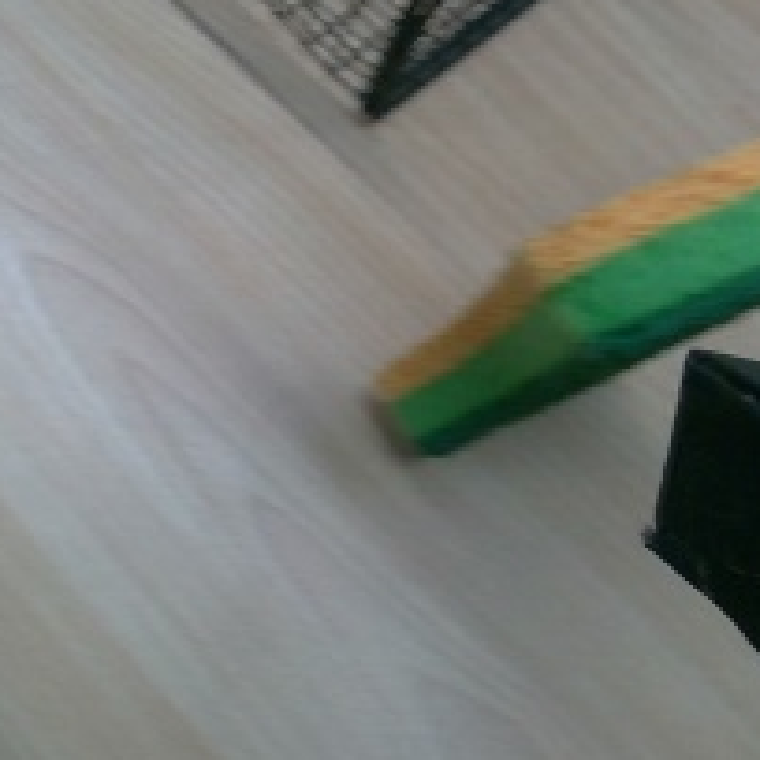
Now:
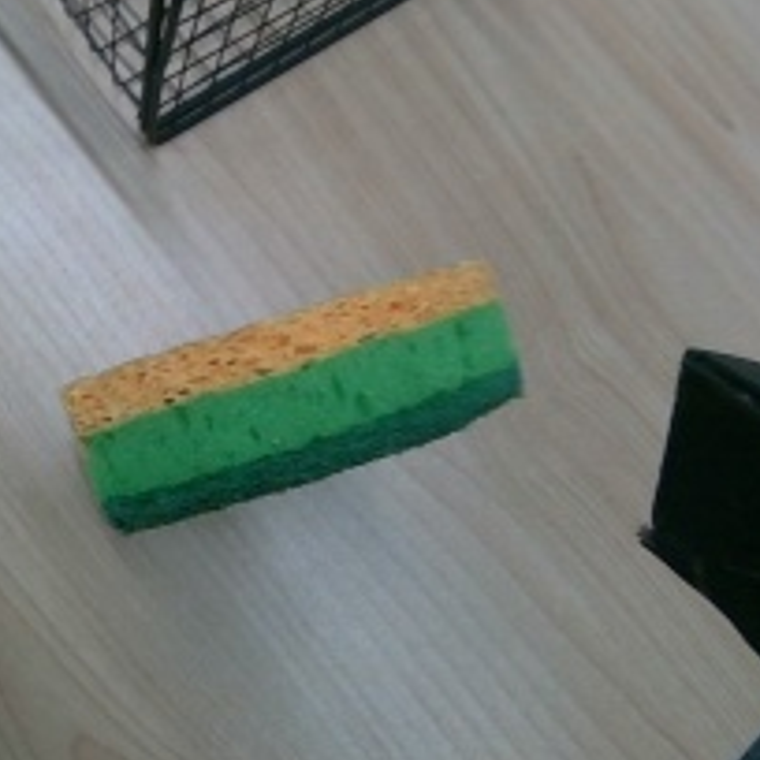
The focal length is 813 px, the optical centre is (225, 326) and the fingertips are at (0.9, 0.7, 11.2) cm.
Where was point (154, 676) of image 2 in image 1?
[480, 610]
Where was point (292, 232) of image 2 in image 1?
[509, 191]
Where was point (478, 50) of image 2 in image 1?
[630, 24]
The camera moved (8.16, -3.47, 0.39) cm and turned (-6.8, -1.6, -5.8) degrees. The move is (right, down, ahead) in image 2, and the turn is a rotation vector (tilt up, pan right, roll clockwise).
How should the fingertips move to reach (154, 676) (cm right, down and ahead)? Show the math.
Same point in image 1: (480, 610)
Lens distortion: small
Corrected for the turn = (480, 610) rotated by (6.8, 1.6, 5.8) degrees = (471, 532)
Shift in x = 471 − 154 = 317 px
Pixels from centre = 471 − 225 = 246 px
Depth = (focal length × move right − pixels from centre × move ahead) / shift = (813 × 8.16 − 246 × 0.39) / 317 = (6634.08 − 95.94) / 317 = 6538.14 / 317 = 20.6 cm
Right of the camera = (x − centre x) × depth / focal length = (154 − 225) × 20.6 / 813 = -1.8 cm
Down from the camera = (y − centre y) × depth / focal length = (676 − 326) × 20.6 / 813 = 8.9 cm
From the fingertips = (right, down, depth) − fingertips = (-1.8, 8.9, 20.6) − (0.9, 0.7, 11.2) = (-2.7, 8.2, 9.4) cm
Would the fingertips close on that exact spot? no
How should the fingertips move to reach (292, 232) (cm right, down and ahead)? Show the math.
Same point in image 1: (509, 191)
Lens distortion: small
Corrected for the turn = (509, 191) rotated by (6.8, 1.6, 5.8) degrees = (560, 120)
Shift in x = 560 − 292 = 268 px
Pixels from centre = 560 − 225 = 335 px
Depth = (focal length × move right − pixels from centre × move ahead) / shift = (813 × 8.16 − 335 × 0.39) / 268 = (6634.08 − 130.65) / 268 = 6503.43 / 268 = 24.3 cm
Right of the camera = (x − centre x) × depth / focal length = (292 − 225) × 24.3 / 813 = 2.0 cm
Down from the camera = (y − centre y) × depth / focal length = (232 − 326) × 24.3 / 813 = -2.8 cm
From the fingertips = (right, down, depth) − fingertips = (2.0, -2.8, 24.3) − (0.9, 0.7, 11.2) = (1.1, -3.5, 13.1) cm
Would the fingertips close on that exact spot? no
